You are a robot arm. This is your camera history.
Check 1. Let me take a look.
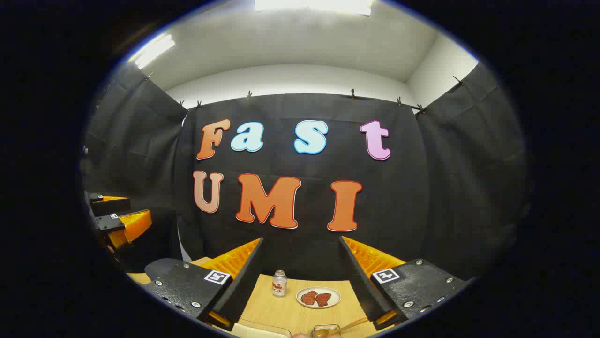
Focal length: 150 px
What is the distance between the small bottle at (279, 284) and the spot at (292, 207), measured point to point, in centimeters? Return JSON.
{"result_cm": 45.8}
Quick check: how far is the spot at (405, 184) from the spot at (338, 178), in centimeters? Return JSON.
{"result_cm": 42.2}
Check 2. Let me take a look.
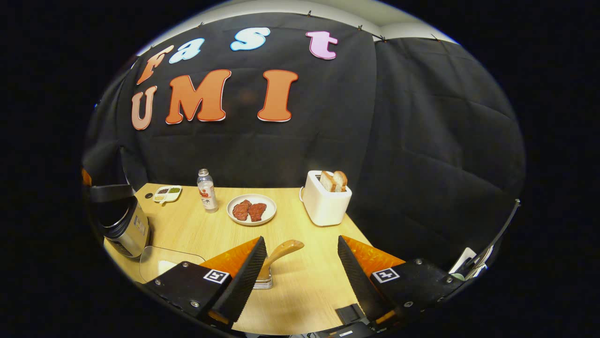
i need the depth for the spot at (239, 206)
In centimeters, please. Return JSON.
{"result_cm": 57.9}
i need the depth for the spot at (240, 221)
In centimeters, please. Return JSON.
{"result_cm": 47.1}
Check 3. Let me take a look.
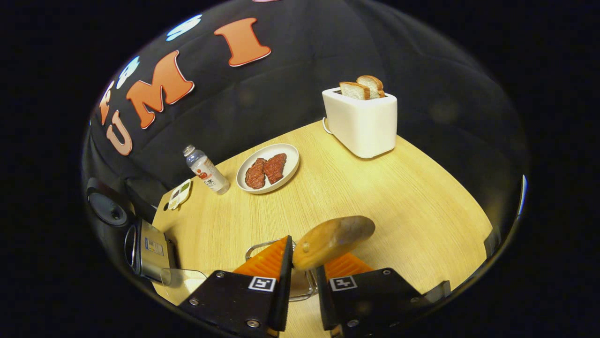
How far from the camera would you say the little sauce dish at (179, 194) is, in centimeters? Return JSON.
{"result_cm": 51.7}
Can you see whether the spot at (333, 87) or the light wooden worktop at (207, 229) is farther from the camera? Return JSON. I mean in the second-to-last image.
{"result": "spot at (333, 87)"}
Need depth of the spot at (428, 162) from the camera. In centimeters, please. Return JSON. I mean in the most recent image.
{"result_cm": 26.5}
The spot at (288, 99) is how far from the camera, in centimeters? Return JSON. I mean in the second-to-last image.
{"result_cm": 66.3}
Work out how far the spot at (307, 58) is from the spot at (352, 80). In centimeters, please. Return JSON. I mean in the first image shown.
{"result_cm": 80.6}
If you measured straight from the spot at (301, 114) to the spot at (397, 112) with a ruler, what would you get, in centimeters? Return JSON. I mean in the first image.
{"result_cm": 73.3}
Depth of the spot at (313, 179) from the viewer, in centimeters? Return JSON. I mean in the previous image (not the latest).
{"result_cm": 56.6}
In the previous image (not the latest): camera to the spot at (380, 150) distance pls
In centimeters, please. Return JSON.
{"result_cm": 74.1}
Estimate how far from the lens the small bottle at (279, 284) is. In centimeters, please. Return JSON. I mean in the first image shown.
{"result_cm": 45.2}
